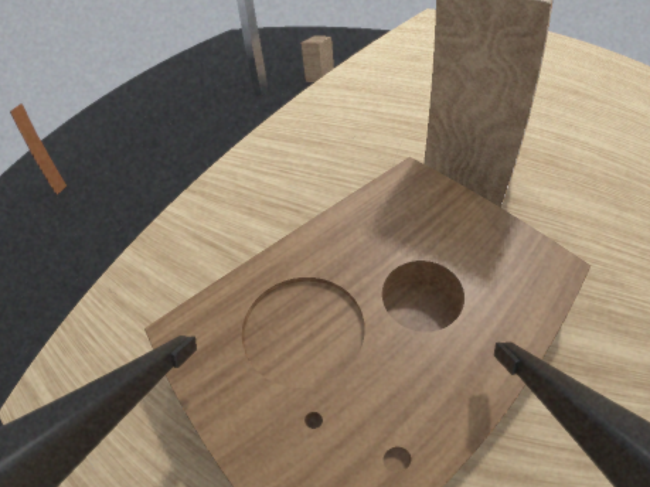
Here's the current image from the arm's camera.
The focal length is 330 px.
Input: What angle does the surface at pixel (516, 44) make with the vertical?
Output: Approx. 0°.
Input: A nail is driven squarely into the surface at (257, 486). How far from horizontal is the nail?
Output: Approx. 90°.
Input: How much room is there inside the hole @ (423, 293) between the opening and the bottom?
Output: Approx. 2 cm.
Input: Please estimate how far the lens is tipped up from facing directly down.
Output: Approx. 41°.
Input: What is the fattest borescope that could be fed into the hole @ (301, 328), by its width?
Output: Approx. 5 cm.
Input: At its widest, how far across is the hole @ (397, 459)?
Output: Approx. 1 cm.
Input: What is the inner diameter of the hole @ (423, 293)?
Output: Approx. 4 cm.
